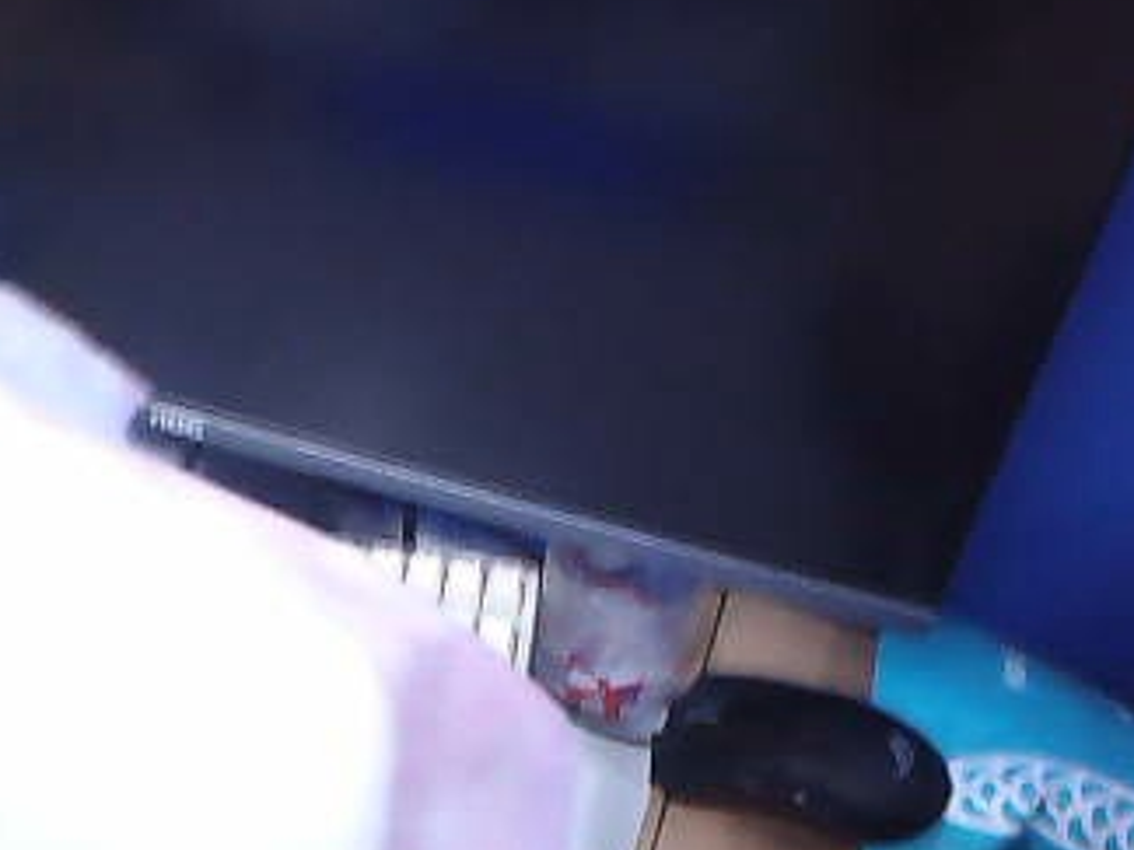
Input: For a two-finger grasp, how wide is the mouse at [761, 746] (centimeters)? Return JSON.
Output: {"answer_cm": 5.4}
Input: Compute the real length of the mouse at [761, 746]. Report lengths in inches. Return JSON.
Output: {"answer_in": 4.8}
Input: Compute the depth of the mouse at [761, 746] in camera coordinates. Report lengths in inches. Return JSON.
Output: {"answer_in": 26.6}
